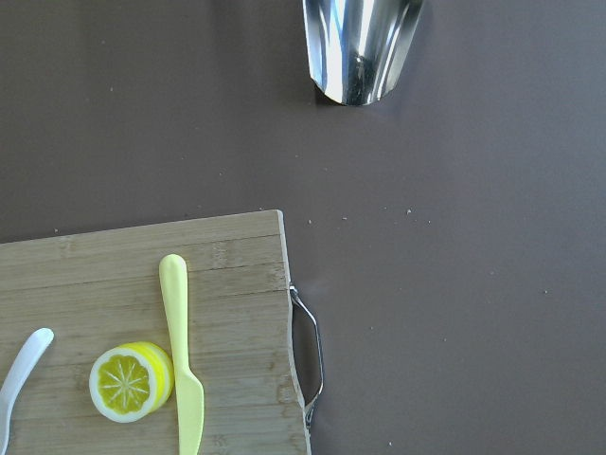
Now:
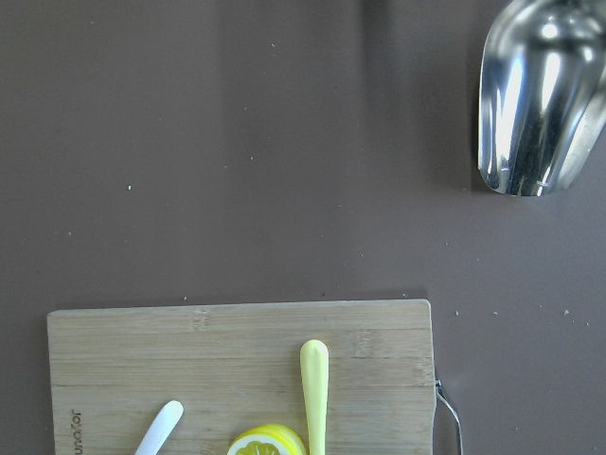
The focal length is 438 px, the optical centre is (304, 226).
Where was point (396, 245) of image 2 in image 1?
[250, 161]
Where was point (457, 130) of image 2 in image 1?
[300, 48]
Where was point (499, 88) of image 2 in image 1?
out of view
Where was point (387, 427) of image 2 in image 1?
[247, 333]
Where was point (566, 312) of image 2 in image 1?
[409, 211]
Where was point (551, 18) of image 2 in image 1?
out of view
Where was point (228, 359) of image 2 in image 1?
[94, 282]
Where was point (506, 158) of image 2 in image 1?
[339, 71]
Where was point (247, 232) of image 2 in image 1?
[111, 161]
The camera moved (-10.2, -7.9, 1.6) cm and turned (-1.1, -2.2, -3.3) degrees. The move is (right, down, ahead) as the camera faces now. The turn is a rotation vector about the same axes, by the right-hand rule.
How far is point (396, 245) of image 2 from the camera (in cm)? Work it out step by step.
Match in image 1: (250, 161)
Lens distortion: small
Corrected for the turn = (250, 161) rotated by (1.1, 2.2, 3.3) degrees = (271, 150)
Disparity in x = 271 - 396 = -125 px
Pixels from centre = 271 - 304 = -33 px
Depth = (focal length * move right - pixels from centre * move ahead) / disparity = (438 * (-10.2) - (-33) * 1.6) / (-125) = (-4467.6 - (-52.8)) / (-125) = -4414.8 / (-125) = 35.3 cm
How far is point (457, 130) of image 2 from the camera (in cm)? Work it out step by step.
Match in image 1: (300, 48)
Lens distortion: small
Corrected for the turn = (300, 48) rotated by (1.1, 2.2, 3.3) degrees = (327, 39)
Disparity in x = 327 - 457 = -130 px
Pixels from centre = 327 - 304 = 23 px
Depth = (focal length * move right - pixels from centre * move ahead) / disparity = (438 * (-10.2) - 23 * 1.6) / (-130) = (-4467.6 - 36.8) / (-130) = -4504.4 / (-130) = 34.6 cm
